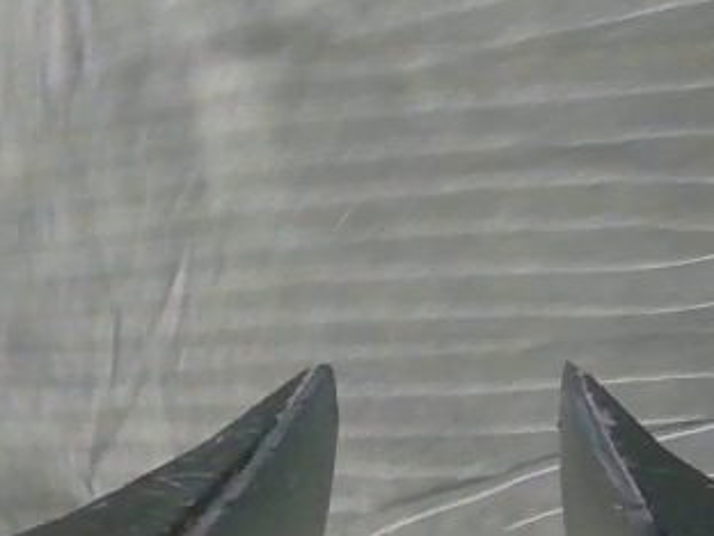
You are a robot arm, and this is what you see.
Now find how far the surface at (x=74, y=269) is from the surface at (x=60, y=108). 0.054 m.
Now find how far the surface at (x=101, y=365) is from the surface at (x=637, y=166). 0.200 m.
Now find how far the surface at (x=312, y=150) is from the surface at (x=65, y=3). 0.104 m.
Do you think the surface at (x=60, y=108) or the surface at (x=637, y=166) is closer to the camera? The surface at (x=637, y=166).
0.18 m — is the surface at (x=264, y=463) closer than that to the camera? Yes.
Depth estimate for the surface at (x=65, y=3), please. 0.306 m.
